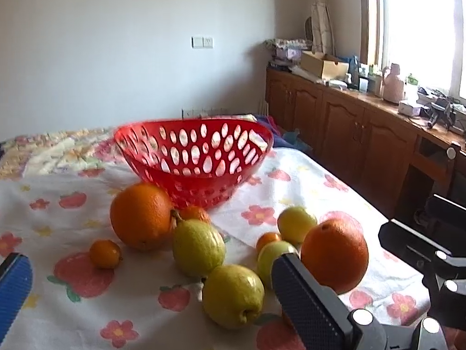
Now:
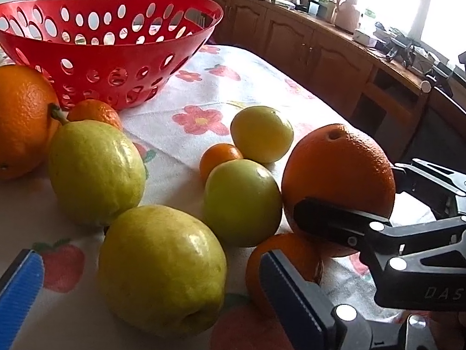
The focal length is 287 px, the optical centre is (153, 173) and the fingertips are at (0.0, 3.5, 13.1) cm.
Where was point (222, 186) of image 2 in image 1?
[267, 257]
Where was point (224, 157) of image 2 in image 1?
[270, 239]
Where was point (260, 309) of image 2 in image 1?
[287, 323]
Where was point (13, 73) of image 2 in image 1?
[149, 190]
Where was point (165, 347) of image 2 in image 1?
[232, 338]
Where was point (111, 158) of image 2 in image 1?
[209, 241]
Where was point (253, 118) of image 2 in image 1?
[290, 214]
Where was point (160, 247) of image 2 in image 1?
[233, 279]
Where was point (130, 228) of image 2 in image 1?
[220, 272]
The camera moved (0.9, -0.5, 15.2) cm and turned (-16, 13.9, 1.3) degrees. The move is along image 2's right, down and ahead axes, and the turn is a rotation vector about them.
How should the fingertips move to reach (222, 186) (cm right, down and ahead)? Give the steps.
In image 1: (267, 257)
Lens distortion: too large to triangulate
Estimated depth: about 15.6 cm
Right of the camera = (x - centre x) * depth / focal length = (222 - 153) * 15.6 / 287 = 3.8 cm
Down from the camera = (y - centre y) * depth / focal length = (186 - 173) * 15.6 / 287 = 0.7 cm
From the fingertips = (right, down, depth) - fingertips = (3.8, 0.7, 15.6) - (0.0, 3.5, 13.1) = (3.8, -2.8, 2.5) cm
Between the fingers? no
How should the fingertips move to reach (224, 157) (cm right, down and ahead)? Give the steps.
In image 1: (270, 239)
Lens distortion: too large to triangulate
Estimated depth: about 19.3 cm
Right of the camera = (x - centre x) * depth / focal length = (224 - 153) * 19.3 / 287 = 4.8 cm
Down from the camera = (y - centre y) * depth / focal length = (157 - 173) * 19.3 / 287 = -1.1 cm
From the fingertips = (right, down, depth) - fingertips = (4.8, -1.1, 19.3) - (0.0, 3.5, 13.1) = (4.8, -4.6, 6.2) cm
Between the fingers? no
